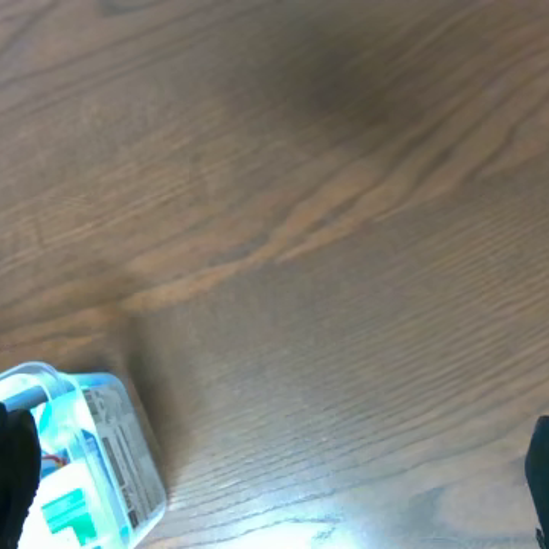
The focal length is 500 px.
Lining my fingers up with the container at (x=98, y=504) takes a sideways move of 110 millimetres to the left.
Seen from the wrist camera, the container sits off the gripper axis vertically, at 175 millimetres down.
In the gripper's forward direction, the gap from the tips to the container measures 136 millimetres.
